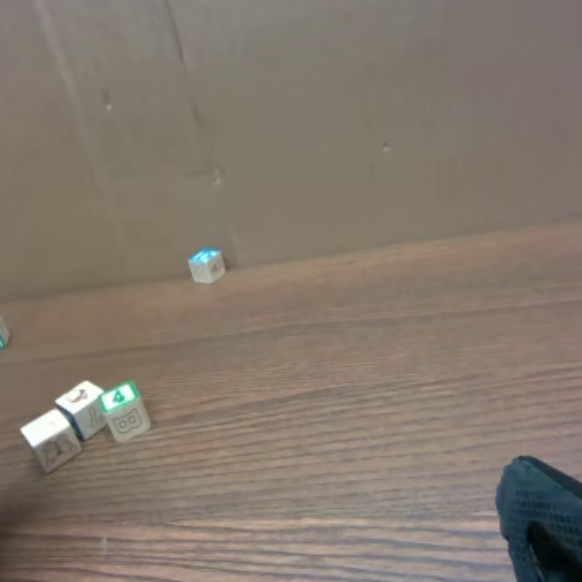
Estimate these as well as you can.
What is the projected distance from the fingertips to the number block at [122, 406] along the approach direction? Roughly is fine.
25 cm

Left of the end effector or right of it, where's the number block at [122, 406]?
left

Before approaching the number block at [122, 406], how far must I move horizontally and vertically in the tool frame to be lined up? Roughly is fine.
left 10 cm; down 17 cm

